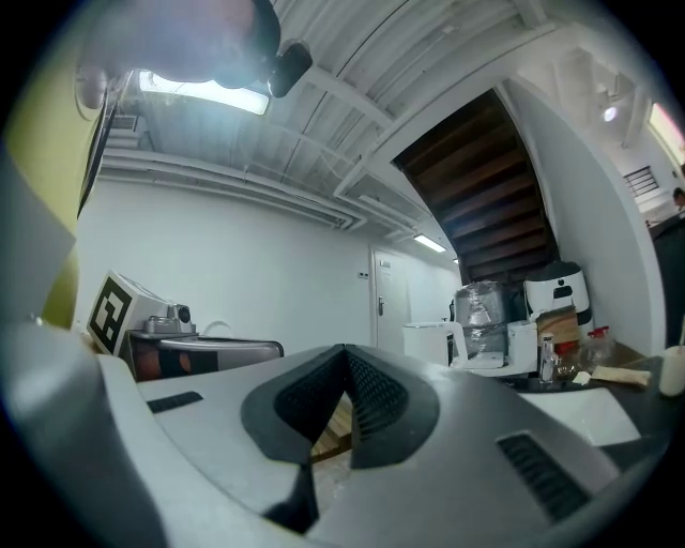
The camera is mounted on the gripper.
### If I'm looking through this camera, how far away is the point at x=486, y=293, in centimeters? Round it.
127

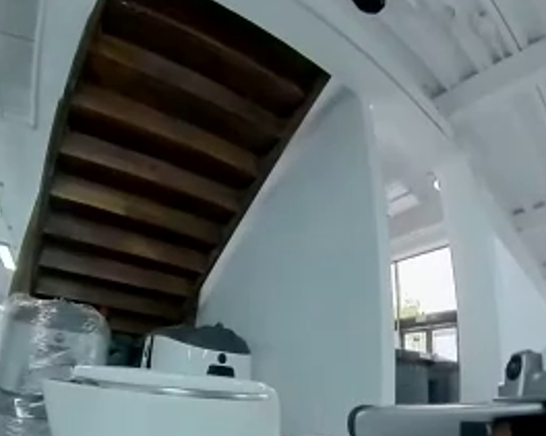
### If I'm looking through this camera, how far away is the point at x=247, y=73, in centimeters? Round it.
176

